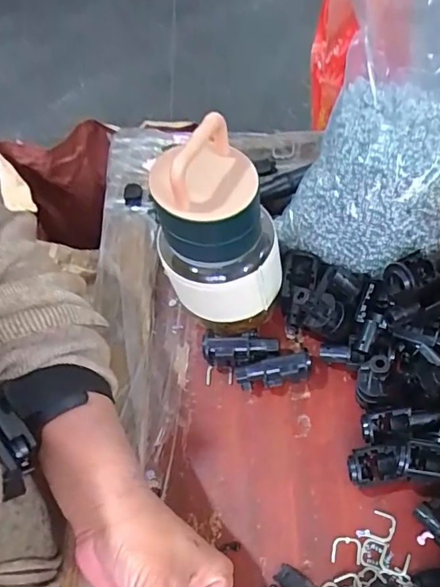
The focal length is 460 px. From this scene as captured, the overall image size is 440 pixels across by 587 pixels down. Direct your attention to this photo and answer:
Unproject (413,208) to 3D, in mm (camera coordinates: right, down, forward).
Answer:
(125, -51, 299)

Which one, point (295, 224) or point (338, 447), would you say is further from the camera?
point (295, 224)

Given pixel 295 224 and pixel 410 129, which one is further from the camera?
pixel 295 224

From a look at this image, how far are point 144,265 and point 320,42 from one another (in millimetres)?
404

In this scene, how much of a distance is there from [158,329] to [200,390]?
0.207 feet

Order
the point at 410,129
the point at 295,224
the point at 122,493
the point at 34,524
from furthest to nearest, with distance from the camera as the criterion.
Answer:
1. the point at 295,224
2. the point at 410,129
3. the point at 34,524
4. the point at 122,493

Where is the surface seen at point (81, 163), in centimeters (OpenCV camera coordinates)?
(-18.2, -16.3, 81.9)

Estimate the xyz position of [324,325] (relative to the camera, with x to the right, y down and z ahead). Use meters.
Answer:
(0.075, 0.025, 0.324)

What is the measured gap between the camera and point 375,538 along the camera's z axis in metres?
0.25

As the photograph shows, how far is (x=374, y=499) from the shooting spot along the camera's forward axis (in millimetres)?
267

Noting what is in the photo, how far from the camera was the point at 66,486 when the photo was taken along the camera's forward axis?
0.861 feet

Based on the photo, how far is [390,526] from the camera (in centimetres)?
25.3

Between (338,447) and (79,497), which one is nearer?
(79,497)

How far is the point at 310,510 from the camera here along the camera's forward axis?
0.899ft

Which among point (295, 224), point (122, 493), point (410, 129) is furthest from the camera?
point (295, 224)

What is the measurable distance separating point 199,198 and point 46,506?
20.7 cm

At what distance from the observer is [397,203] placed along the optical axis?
30.2 centimetres

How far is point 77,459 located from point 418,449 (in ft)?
0.65

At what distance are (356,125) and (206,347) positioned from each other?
0.575 feet

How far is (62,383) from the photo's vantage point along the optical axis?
284 millimetres

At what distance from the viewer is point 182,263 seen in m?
0.33

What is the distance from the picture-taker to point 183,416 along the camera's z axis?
335mm

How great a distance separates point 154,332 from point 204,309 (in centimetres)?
5.7
